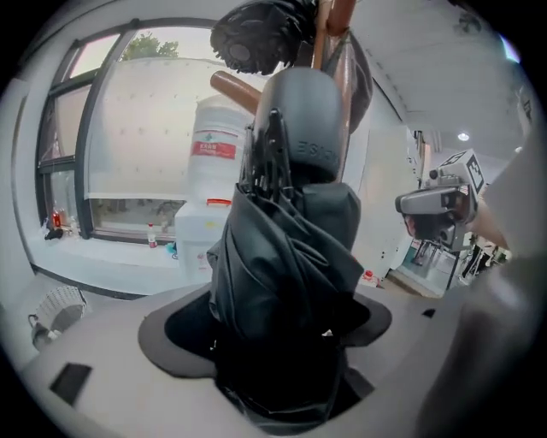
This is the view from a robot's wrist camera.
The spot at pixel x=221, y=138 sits 414 mm from the camera.
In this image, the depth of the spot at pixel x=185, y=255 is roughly 453 mm.
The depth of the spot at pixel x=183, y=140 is 773 mm.
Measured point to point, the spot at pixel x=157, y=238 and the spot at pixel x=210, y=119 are 1038 mm apart.
